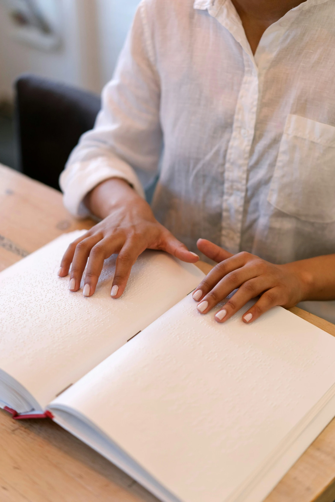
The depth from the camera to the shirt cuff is 102.0 cm.
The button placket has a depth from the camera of 95.1 cm.
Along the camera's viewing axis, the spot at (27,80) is 130.5 cm out.
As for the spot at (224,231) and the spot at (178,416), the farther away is the spot at (224,231).
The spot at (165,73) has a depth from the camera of 98.8 cm.
